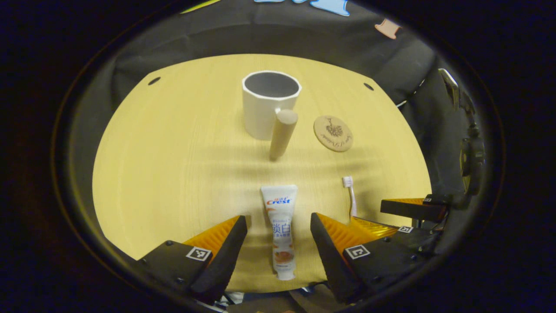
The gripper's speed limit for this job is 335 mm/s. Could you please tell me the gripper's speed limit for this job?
The gripper's speed limit for this job is 335 mm/s.
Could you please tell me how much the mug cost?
Sorry, the photo can't tell me that.
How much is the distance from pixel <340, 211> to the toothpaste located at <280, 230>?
roughly 11.3 cm
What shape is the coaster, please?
The coaster is round and flat.
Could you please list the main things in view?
I can see a mug, a tube of toothpaste, a toothbrush, a coaster and a gripper's jaws on or above a light wooden table.
